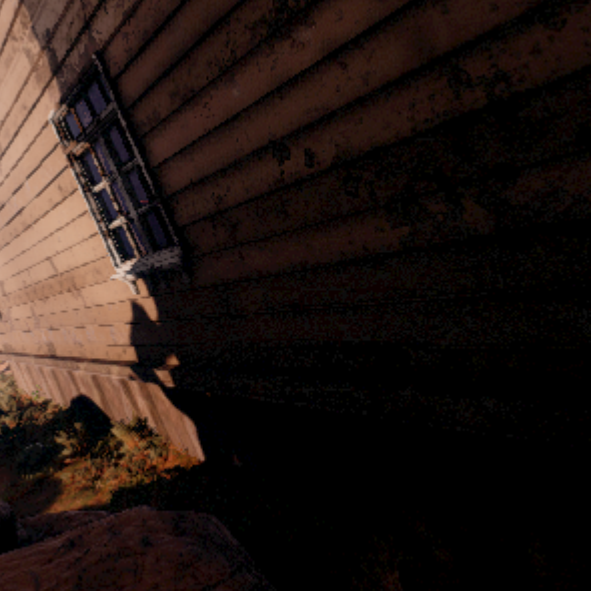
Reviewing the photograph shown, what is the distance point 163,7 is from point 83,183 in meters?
2.37

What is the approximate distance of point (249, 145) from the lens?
316cm

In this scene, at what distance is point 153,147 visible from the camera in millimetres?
3964

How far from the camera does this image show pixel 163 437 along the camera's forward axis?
22.3ft

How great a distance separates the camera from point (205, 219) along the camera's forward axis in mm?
3878

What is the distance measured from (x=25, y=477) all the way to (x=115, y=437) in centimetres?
128

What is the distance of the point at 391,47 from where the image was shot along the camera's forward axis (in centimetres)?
225

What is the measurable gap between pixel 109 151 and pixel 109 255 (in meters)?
1.04

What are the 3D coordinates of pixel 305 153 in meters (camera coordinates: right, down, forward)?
(0.04, -0.65, 2.88)

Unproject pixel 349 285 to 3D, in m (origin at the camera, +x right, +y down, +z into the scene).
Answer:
(0.24, -0.06, 3.10)

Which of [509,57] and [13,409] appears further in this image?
[13,409]

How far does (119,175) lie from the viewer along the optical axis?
4650 millimetres

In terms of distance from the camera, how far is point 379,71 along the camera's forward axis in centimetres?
234

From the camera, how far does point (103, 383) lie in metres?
7.82

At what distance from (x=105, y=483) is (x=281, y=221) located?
428 centimetres

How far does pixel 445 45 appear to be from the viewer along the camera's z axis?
2081 millimetres

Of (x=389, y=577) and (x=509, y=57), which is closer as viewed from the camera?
(x=509, y=57)

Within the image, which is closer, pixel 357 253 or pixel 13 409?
pixel 357 253

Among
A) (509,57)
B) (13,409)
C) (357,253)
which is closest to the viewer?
(509,57)

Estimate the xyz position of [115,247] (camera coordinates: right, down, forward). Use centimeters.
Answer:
(-153, -41, 531)

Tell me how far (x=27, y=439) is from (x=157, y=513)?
258 inches

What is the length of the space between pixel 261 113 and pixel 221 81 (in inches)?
12.7

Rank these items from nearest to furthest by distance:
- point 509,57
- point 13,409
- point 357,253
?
point 509,57 → point 357,253 → point 13,409
